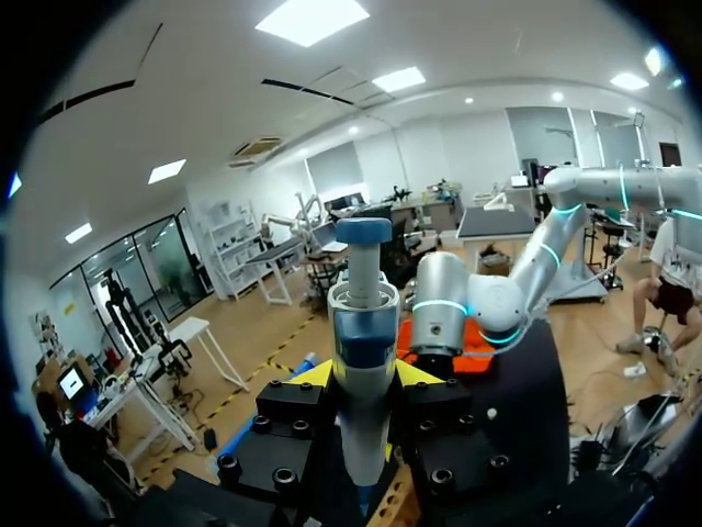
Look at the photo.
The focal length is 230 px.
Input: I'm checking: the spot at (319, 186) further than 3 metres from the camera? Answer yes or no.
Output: yes
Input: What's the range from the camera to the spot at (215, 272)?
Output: approx. 4.2 metres
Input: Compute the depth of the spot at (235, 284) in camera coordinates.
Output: approx. 4.2 metres
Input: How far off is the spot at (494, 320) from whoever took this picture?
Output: approx. 0.3 metres
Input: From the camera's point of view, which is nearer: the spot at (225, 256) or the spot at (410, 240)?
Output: the spot at (410, 240)
